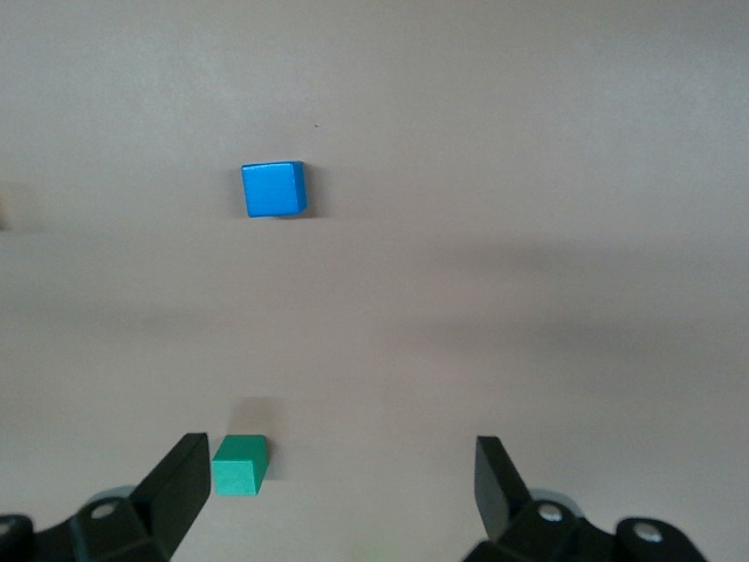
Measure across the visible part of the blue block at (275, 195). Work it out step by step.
True size ≈ 5.1 cm
Edge pixels: (272, 161), (278, 216)
Apparent size = √((278 − 272)² + (216 − 161)²) = 55 px
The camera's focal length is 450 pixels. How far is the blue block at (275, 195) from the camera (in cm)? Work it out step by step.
Distance = focal length × true size / apparent size = 450 × 5.1 / 55 = 41.7 cm
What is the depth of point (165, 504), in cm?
11.8
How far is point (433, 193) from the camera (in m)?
0.474
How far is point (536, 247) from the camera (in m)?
0.490
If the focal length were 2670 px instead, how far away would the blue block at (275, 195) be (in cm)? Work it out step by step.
Distance = focal length × true size / apparent size = 2670 × 5.1 / 55 = 247.6 cm
